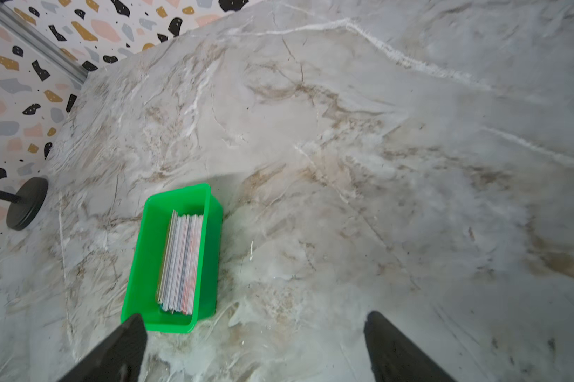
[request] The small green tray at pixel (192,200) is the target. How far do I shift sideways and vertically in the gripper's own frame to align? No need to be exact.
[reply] Left: 8 cm; down: 4 cm.
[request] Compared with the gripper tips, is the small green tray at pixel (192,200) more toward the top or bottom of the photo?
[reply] Top.
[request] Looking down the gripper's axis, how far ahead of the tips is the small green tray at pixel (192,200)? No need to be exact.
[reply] 17 cm.
